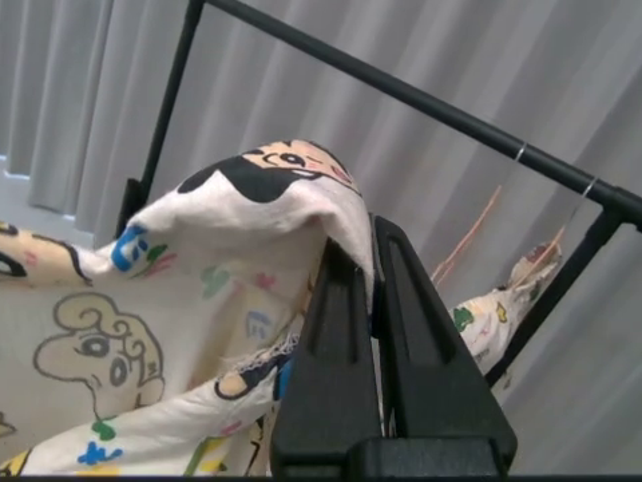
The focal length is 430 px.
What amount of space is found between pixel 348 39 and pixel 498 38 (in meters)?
0.396

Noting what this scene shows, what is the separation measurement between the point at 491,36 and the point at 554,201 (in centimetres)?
42.4

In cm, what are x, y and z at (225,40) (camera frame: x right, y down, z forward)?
(-30.5, -64.1, 138.0)

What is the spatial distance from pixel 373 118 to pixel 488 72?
0.315 meters

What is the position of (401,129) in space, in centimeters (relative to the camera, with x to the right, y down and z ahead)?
(22.0, -30.4, 116.7)

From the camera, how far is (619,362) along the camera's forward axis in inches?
40.37

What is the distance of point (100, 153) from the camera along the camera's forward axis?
5.585 feet

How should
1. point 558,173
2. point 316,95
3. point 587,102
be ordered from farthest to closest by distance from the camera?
point 316,95, point 587,102, point 558,173

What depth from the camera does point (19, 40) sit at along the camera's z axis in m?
1.815

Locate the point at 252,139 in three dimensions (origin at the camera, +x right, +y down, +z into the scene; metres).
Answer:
(-0.220, -0.325, 1.389)

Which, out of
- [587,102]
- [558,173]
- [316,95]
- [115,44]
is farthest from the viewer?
[115,44]

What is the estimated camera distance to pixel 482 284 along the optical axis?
1.130 m

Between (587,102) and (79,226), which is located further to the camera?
(79,226)

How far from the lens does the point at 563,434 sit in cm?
110.8

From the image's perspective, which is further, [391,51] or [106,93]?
[106,93]

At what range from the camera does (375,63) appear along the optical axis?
1.169 meters

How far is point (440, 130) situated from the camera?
111.5 centimetres

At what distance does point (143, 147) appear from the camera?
1.593 metres

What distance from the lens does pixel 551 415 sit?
3.656ft

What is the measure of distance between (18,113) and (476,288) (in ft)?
6.637

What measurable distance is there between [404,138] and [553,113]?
1.182ft

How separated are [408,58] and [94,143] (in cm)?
126.4

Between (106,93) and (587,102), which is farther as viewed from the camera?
(106,93)
